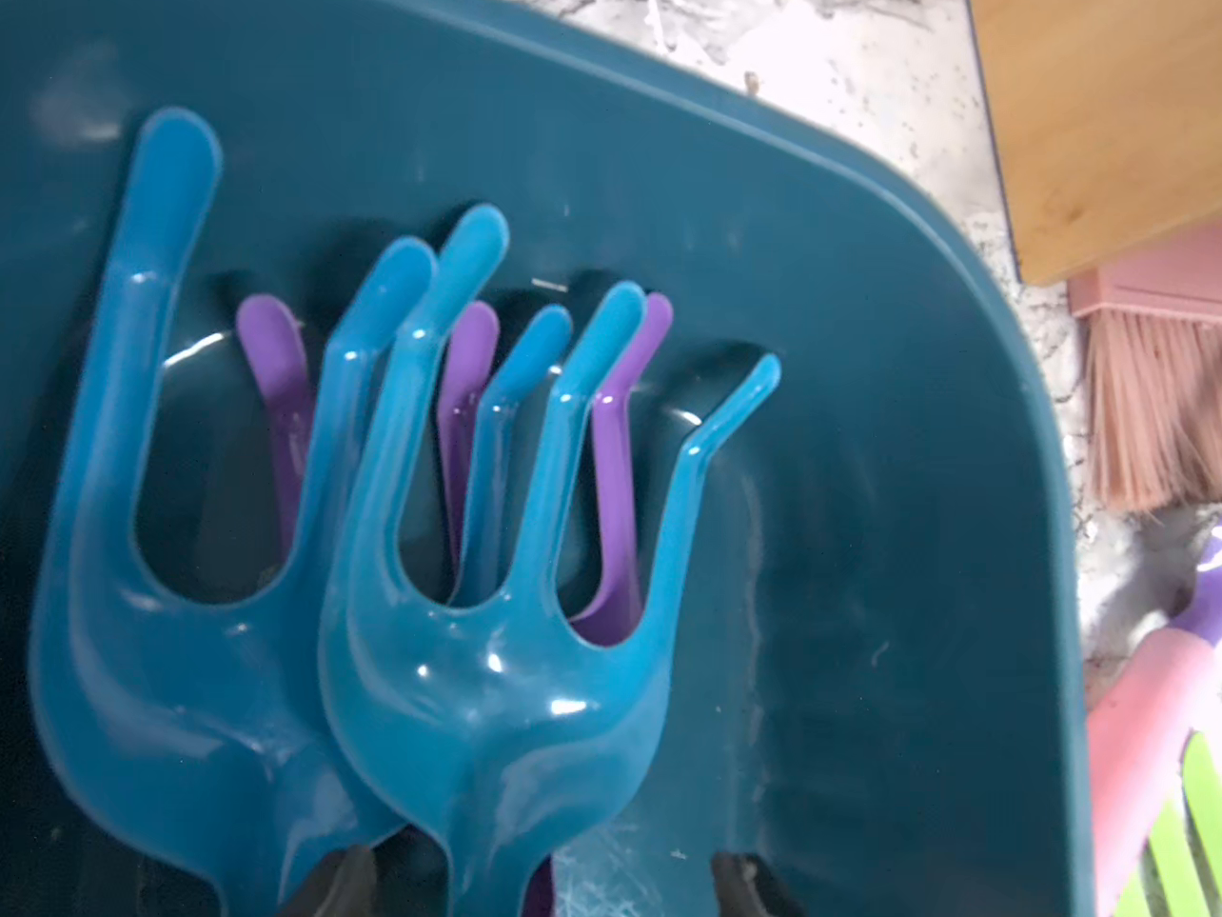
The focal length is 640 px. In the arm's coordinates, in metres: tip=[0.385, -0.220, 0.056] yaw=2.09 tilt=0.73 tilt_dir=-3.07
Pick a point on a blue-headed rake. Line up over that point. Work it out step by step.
Blue-headed rake: pixel (505, 688)
Going straight down, the gripper lands at: (475, 823)
Gap right in the image: about -0.005 m, after correcting for the viewing angle (in raw pixels, the point is right of the landing spot)
Gap up in the image: about 0.026 m
Image right, in the arm's axes = (cos(yaw), sin(yaw)) = (cos(2.09), sin(2.09)) = (-0.496, 0.868)
Image up, in the arm's axes = (-sin(yaw), cos(yaw)) = (-0.868, -0.496)
Move = gap right * image right + gap up * image up = -0.005 * (-0.496, 0.868) + 0.026 * (-0.868, -0.496) = (-0.020, -0.017) m
Goal = tip + move = (0.385, -0.220) + (-0.020, -0.017) = (0.365, -0.237) m
Distance to move = sqrt((-0.020)^2 + (-0.017)^2) = 0.026 m
Lined up already (within 0.02 m)? 0.026 >= 0.02, so no
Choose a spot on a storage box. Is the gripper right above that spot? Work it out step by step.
Storage box: pixel (900, 432)
Going straight down, the gripper lands at: (475, 823)
Gap right in the image: about 0.067 m
Gap up in the image: about 0.069 m
Image right, in the arm's axes = (cos(yaw), sin(yaw)) = (cos(2.09), sin(2.09)) = (-0.496, 0.868)
Image up, in the arm's axes = (-sin(yaw), cos(yaw)) = (-0.868, -0.496)
Move = gap right * image right + gap up * image up = 0.067 * (-0.496, 0.868) + 0.069 * (-0.868, -0.496) = (-0.093, 0.024) m
Goal = tip + move = (0.385, -0.220) + (-0.093, 0.024) = (0.292, -0.196) m
Distance to move = sqrt((-0.093)^2 + 0.024^2) = 0.096 m
Lined up (within 0.02 m)? 0.096 >= 0.02, so no
